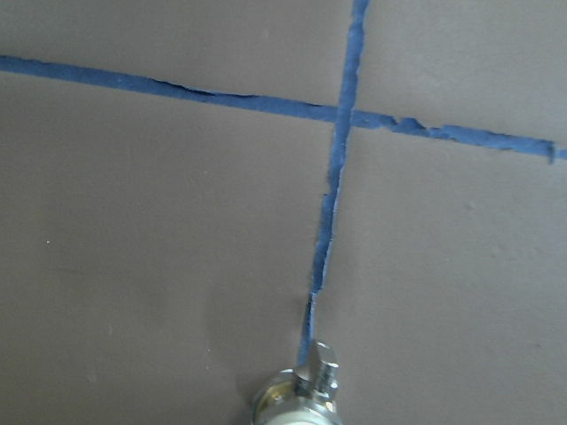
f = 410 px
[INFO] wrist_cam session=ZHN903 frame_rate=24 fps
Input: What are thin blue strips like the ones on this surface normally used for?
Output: If they are tape, they are normally used to mark out lines or areas on a surface.
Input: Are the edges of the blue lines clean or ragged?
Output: Ragged and uneven in places.
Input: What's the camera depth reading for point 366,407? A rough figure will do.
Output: 23 centimeters
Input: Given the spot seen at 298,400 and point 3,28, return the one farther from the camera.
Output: Point 3,28
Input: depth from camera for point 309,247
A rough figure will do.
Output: 24 centimeters
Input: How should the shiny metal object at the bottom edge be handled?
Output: Grip it gently but firmly to avoid scratching it.
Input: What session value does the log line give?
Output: ZHN903
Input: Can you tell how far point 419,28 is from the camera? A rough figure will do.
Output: 25 centimeters
